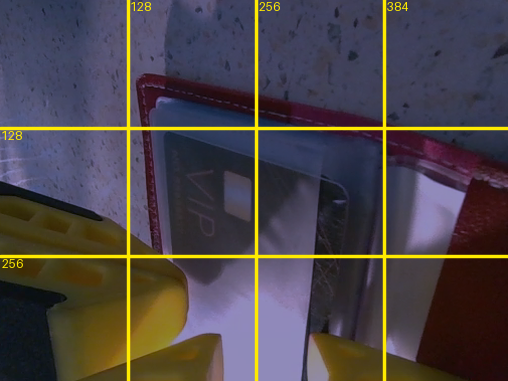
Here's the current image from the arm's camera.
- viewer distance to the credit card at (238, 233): 0.100 metres
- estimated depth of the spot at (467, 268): 0.066 metres
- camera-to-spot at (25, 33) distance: 0.201 metres
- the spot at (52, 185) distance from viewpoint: 0.244 metres
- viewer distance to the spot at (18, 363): 0.077 metres
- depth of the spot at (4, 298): 0.074 metres
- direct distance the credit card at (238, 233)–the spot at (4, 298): 0.051 metres
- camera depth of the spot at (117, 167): 0.169 metres
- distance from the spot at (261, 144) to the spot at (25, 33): 0.177 metres
